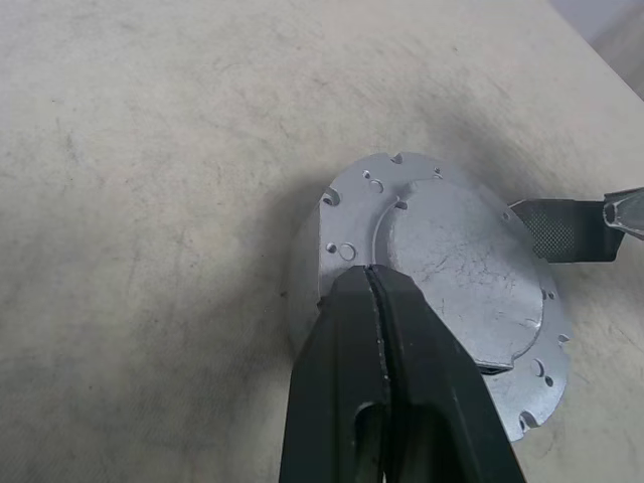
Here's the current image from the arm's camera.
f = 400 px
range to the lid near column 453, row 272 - 5 inches
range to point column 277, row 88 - 7 inches
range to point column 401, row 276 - 4 inches
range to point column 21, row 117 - 5 inches
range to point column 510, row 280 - 5 inches
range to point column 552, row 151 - 10 inches
